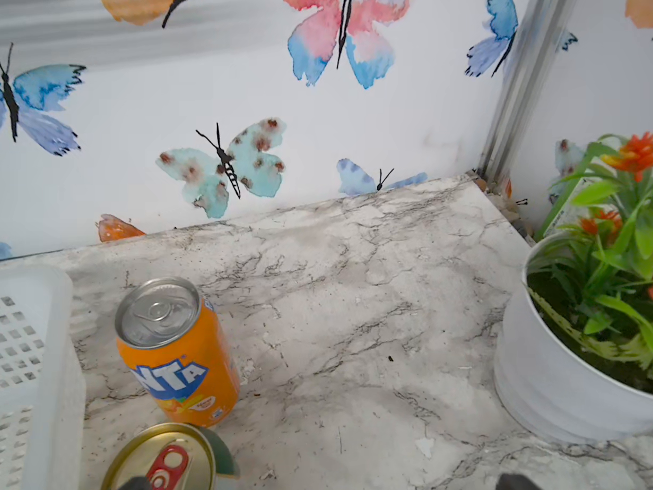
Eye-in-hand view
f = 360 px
[INFO] the can near (174,350) len: 0.115 m
[INFO] measured depth of the can near (174,350): 0.218 m
